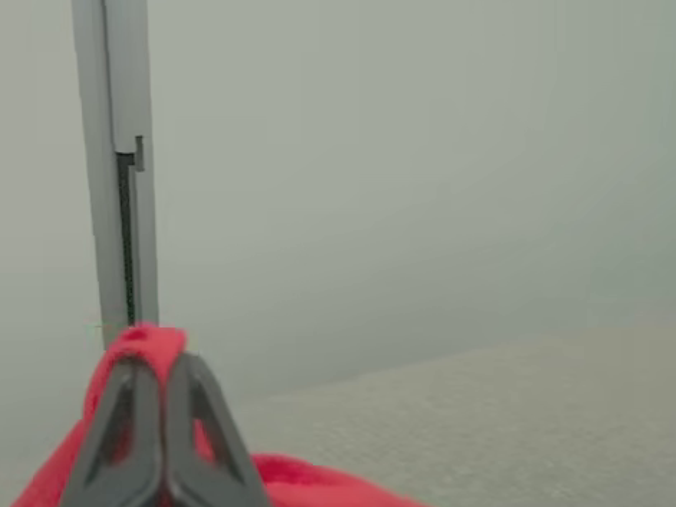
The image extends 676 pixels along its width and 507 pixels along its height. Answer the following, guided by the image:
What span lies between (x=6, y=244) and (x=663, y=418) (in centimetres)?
55.5

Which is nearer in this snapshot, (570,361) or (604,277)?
(570,361)

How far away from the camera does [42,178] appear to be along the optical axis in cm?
64.3

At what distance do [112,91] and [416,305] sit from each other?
464 millimetres

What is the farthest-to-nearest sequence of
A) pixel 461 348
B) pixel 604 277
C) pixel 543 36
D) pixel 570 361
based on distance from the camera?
pixel 604 277 > pixel 461 348 > pixel 543 36 > pixel 570 361

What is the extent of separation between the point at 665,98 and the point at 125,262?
724mm

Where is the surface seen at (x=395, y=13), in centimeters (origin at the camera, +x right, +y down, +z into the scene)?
(5.1, -24.3, 77.7)

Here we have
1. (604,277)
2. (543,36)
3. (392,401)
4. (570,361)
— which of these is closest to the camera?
(392,401)

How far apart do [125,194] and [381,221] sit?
0.993 feet

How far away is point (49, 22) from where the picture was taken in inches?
23.92

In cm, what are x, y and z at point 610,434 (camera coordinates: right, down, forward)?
(16.2, 11.2, 46.9)

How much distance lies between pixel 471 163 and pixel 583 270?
27.5cm

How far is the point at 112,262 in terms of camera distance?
2.330 ft

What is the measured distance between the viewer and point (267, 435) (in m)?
0.446

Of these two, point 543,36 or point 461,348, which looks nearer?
point 543,36

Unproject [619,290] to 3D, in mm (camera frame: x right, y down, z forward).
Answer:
(387, 57, 1116)

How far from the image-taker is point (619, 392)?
529 millimetres

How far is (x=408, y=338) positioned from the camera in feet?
3.073

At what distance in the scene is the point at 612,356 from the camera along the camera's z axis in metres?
0.591

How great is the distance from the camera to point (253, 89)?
0.719 meters

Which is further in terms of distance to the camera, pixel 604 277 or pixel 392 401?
pixel 604 277

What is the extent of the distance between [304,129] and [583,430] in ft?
1.379

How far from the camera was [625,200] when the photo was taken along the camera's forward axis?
1055mm
